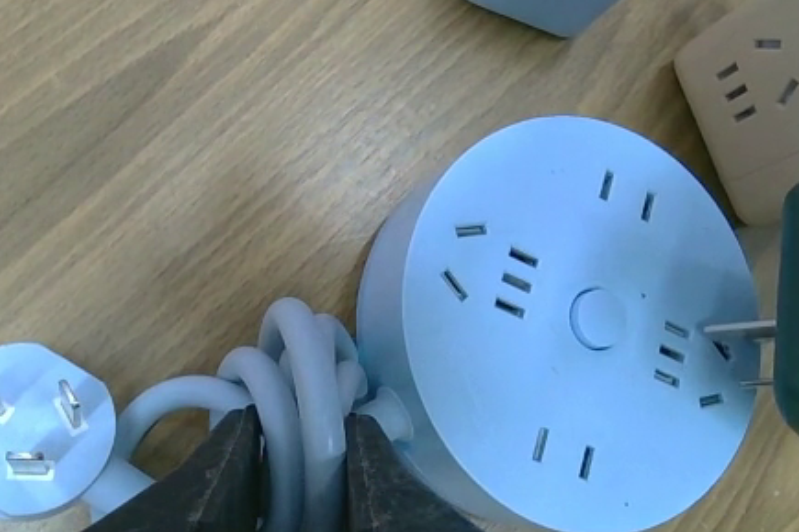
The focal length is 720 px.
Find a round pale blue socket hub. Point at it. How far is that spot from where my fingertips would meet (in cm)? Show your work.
Where the fingertips would meet: pixel (303, 426), depth ≈ 14.9 cm
Round pale blue socket hub: pixel (544, 287), depth ≈ 16.1 cm
Forward = object depth - fingertip depth = 16.1 - 14.9 = 1.2 cm
Right of the fingertips ≈ 5.3 cm
Down from the fingertips ≈ -3.0 cm
Straight-line distance = √(forward² + right² + down²) = √(1.2² + 5.3² + (-3.0)²) = 6.2 cm
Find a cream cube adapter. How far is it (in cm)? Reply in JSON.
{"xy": [798, 85], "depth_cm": 18.0}
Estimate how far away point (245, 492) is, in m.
0.13
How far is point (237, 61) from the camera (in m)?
0.19
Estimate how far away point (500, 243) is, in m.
0.16
